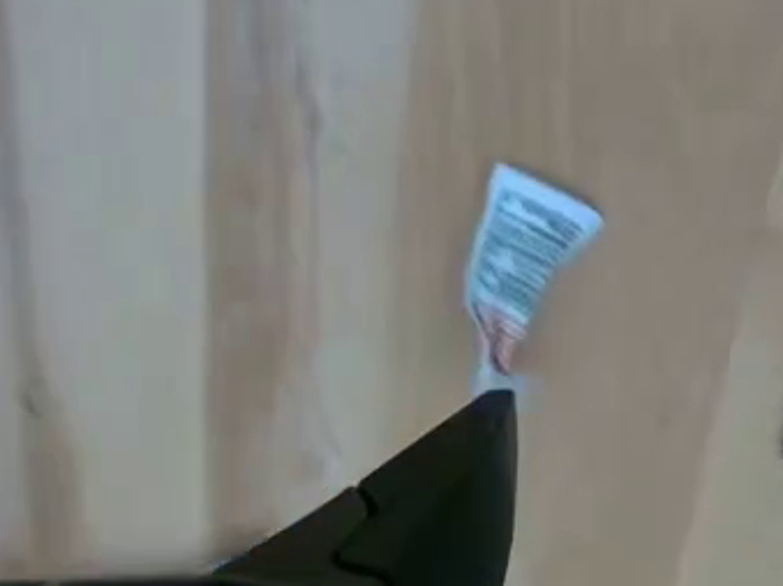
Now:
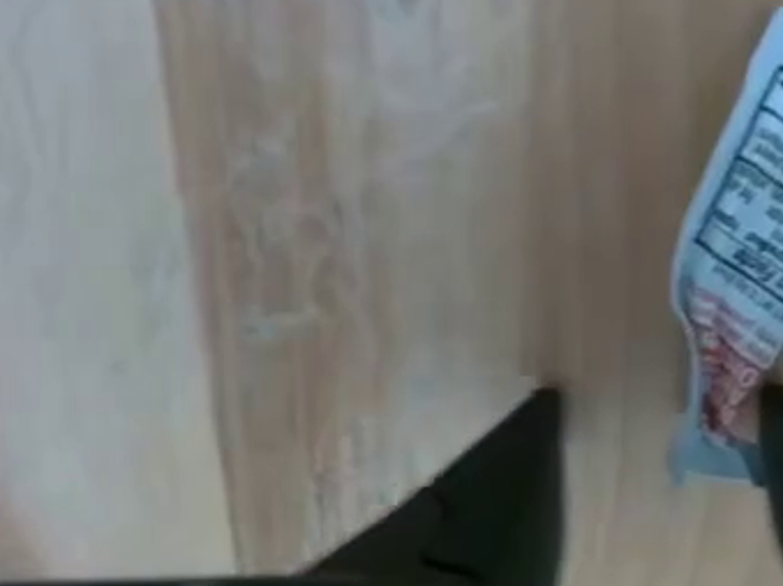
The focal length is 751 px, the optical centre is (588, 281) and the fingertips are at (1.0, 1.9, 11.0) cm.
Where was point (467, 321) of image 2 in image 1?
[357, 317]
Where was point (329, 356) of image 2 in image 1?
[279, 335]
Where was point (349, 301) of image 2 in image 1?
[295, 304]
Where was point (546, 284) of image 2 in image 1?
[400, 296]
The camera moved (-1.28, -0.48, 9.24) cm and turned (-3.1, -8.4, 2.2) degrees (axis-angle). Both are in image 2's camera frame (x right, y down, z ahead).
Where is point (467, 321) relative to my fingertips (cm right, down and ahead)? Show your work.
In image 1: (357, 317)
Lens distortion: small
Without the rotation = (357, 317) rotated by (3.1, 8.4, -2.2) degrees = (474, 282)
Parallax in y = 282 - 321 = -39 px
Pixels from centre = 282 - 281 = 1 px
Depth = (focal length * move down - pixels from centre * move ahead) / parallax = (751 * (-0.48) - 1 * 9.24) / (-39) = (-360.48 - 9.24) / (-39) = -369.72 / (-39) = 9.5 cm
Right of the camera = (x - centre x) * depth / focal length = (467 - 588) * 9.5 / 751 = -1.5 cm
Down from the camera = (y - centre y) * depth / focal length = (321 - 281) * 9.5 / 751 = 0.5 cm
From the fingertips = (right, down, depth) - fingertips = (-1.5, 0.5, 9.5) - (1.0, 1.9, 11.0) = (-2.5, -1.4, -1.5) cm
Is that point where the fingertips would close? no
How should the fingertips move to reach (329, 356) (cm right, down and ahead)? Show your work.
In image 1: (279, 335)
Lens distortion: small
Without the rotation = (279, 335) rotated by (3.1, 8.4, -2.2) degrees = (403, 302)
Parallax in x = 403 - 329 = 74 px
Pixels from centre = 403 - 588 = -185 px
Depth = (focal length * move right - pixels from centre * move ahead) / parallax = (751 * (-1.28) - (-185) * 9.24) / 74 = (-961.28 - (-1709.4)) / 74 = 748.12 / 74 = 10.1 cm
Right of the camera = (x - centre x) * depth / focal length = (329 - 588) * 10.1 / 751 = -3.5 cm
Down from the camera = (y - centre y) * depth / focal length = (356 - 281) * 10.1 / 751 = 1.0 cm
From the fingertips = (right, down, depth) - fingertips = (-3.5, 1.0, 10.1) - (1.0, 1.9, 11.0) = (-4.5, -0.9, -0.9) cm
Is that point where the fingertips would close? maybe
